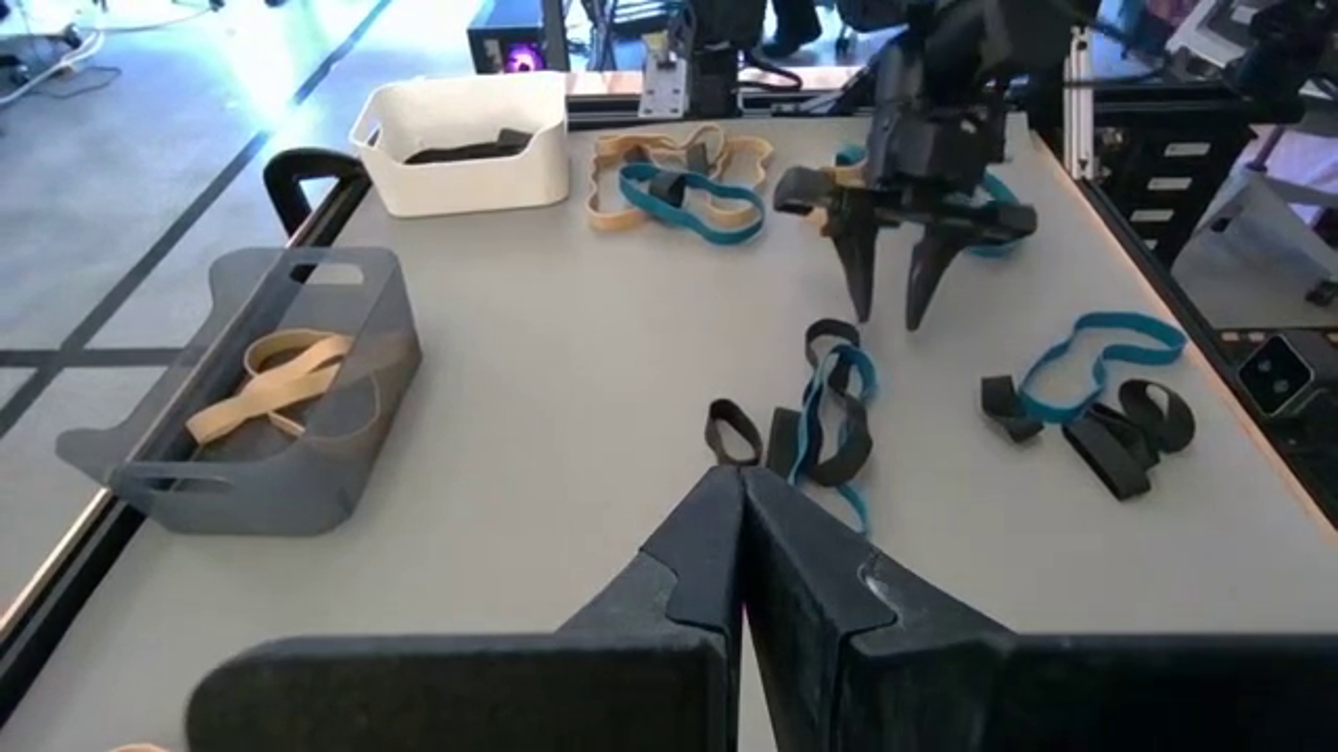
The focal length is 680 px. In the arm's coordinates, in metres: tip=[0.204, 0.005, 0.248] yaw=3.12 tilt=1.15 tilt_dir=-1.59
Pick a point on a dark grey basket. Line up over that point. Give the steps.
Dark grey basket: at (262, 483)
Spot straight below the gripper: below the picture
Gap right in the picture ~ -0.238 m
Gap up in the picture ~ 0.158 m
Picture right, in the arm's axes = (cos(yaw), sin(yaw)) = (cos(3.12), sin(3.12)) = (-1.000, 0.022)
Picture up, in the arm's axes = (-sin(yaw), cos(yaw)) = (-0.022, -1.000)
Move = gap right * picture right + gap up * picture up = -0.238 * (-1.000, 0.022) + 0.158 * (-0.022, -1.000) = (0.235, -0.163) m
New position = tip + move = (0.204, 0.005) + (0.235, -0.163) = (0.439, -0.158) m
Length of the move = sqrt(0.235**2 + (-0.163)**2) = 0.286 m
Lined up before moving (within 0.02 m)? 0.286 >= 0.02, so no
